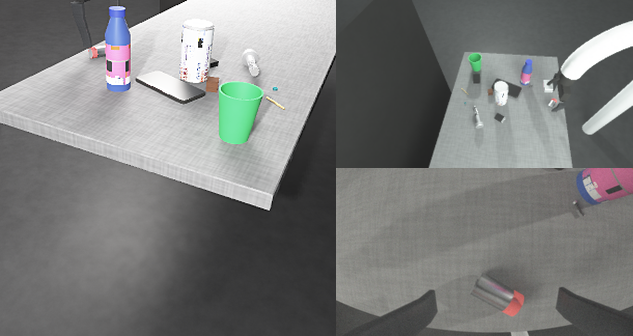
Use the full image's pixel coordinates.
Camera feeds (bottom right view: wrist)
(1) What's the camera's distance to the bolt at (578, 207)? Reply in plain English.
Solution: Along the camera's viewing axis, the bolt at (578, 207) is 13.9 cm out.
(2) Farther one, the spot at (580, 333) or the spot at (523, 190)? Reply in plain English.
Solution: Ranking the spot at (580, 333) and the spot at (523, 190) by depth, the farther comes out as the spot at (580, 333).
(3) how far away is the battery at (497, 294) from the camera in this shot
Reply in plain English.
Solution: The estimated depth of the battery at (497, 294) from the camera is 12.9 cm.
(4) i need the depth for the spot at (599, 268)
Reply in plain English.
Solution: The spot at (599, 268) lies at roughly 14.9 cm from the camera.
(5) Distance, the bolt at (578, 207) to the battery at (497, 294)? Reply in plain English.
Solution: distance from the bolt at (578, 207) to the battery at (497, 294) is roughly 13.6 cm
